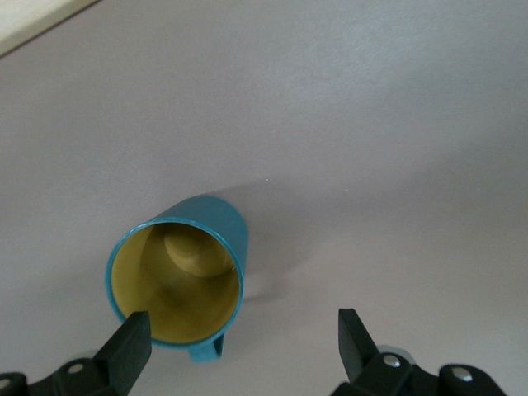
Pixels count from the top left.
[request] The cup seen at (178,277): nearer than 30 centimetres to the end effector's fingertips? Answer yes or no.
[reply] Yes.
